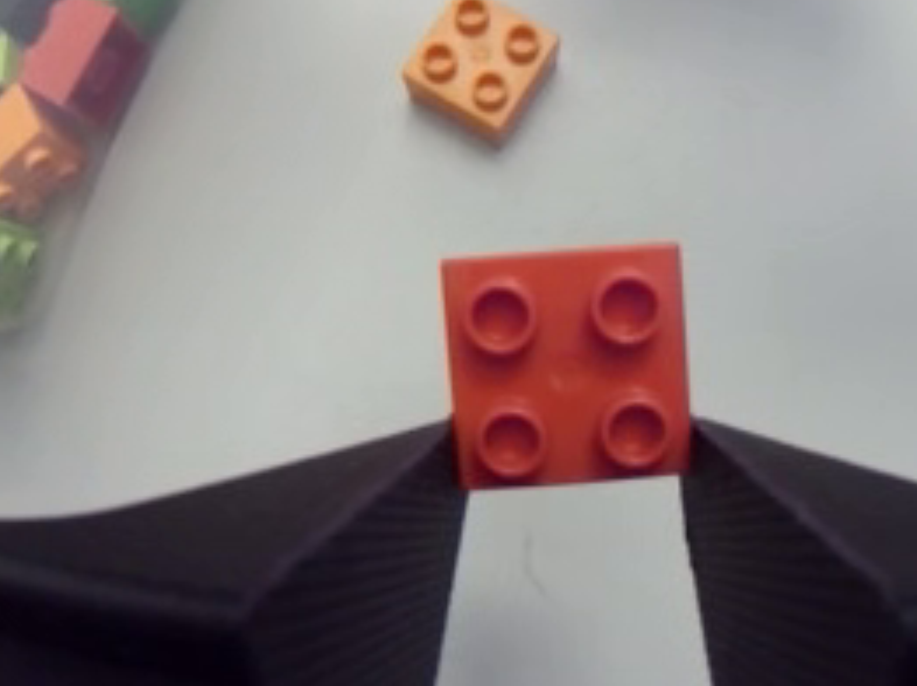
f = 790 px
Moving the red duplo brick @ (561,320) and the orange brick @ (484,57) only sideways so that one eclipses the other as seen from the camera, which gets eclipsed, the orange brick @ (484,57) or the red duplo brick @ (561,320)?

the orange brick

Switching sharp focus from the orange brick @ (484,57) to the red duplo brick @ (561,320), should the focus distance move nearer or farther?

nearer

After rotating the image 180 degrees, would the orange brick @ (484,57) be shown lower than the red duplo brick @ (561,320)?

yes

